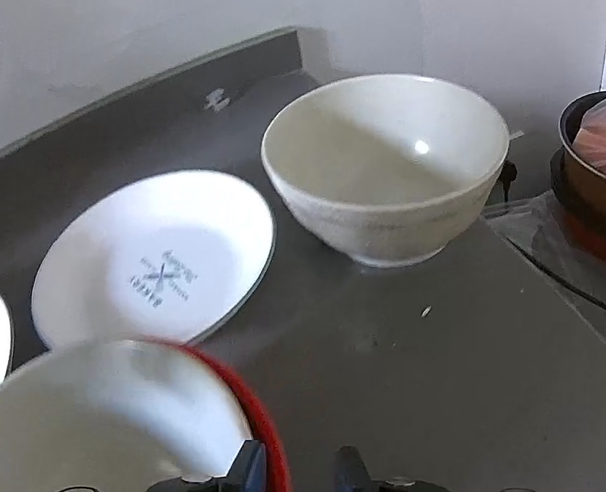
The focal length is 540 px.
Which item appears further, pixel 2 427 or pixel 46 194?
pixel 46 194

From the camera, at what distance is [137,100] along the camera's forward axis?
52.3cm

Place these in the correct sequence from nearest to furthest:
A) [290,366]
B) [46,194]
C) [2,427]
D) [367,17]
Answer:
[2,427] → [290,366] → [46,194] → [367,17]

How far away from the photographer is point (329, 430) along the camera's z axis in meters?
0.279

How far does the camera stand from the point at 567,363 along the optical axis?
28.1cm

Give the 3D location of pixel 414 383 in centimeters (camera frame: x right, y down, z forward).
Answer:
(6.3, 7.6, 29.1)

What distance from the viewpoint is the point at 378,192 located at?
397 mm

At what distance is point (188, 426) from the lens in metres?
0.213

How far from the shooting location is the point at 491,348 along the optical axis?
0.297m

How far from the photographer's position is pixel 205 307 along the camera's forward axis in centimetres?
34.6

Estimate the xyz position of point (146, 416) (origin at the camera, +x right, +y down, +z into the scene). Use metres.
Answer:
(-0.067, 0.071, 0.215)

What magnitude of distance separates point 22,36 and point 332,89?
307 mm

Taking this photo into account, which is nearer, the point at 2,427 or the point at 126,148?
the point at 2,427

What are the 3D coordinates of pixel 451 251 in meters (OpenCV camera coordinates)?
(0.100, 0.002, 0.357)

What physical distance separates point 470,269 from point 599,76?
718 mm

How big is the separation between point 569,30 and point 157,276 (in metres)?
0.738

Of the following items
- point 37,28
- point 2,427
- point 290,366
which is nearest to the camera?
point 2,427

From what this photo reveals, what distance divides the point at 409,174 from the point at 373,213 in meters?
0.126

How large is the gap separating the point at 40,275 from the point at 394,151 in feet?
0.903

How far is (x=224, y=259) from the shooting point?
37.4 centimetres

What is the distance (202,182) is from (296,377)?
6.88 inches

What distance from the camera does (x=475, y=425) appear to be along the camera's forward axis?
10.45 inches
